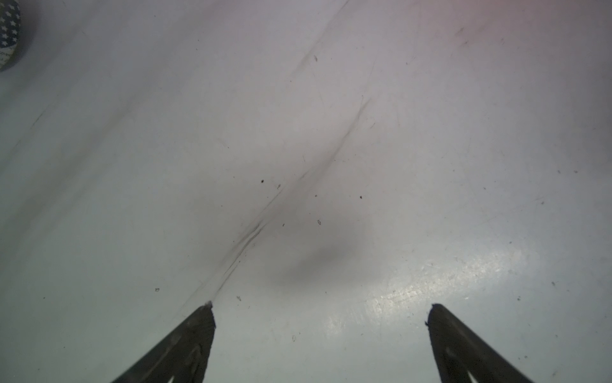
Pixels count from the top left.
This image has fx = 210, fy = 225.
<question>distance camera the point at <225, 217>
I need it in cm. Digits only.</question>
<answer>14.1</answer>
<question>Work out whether the point at <208, 337> or the point at <339, 192> is the more distant one.</question>
<answer>point at <339, 192></answer>
<question>In three-dimensional space, how far apart are the point at <556, 199> and the point at <351, 105> in cm? Digits only.</question>
<answer>14.4</answer>
<question>How far off is the point at <556, 199> from whoever took this picture in cm? Digits only.</question>
<answer>13.8</answer>
<question>i need the depth for the point at <437, 180>
I need it in cm. Digits only.</question>
<answer>13.9</answer>
<question>From this vantage point, how far off is the point at <176, 166> in cm? Digits only.</question>
<answer>14.0</answer>
<question>What distance is there between the point at <437, 180> and the point at <208, 337> in cm? Digits only.</question>
<answer>14.9</answer>
<question>Is the camera more than 28 cm away from the point at <351, 105>?</question>
<answer>nope</answer>
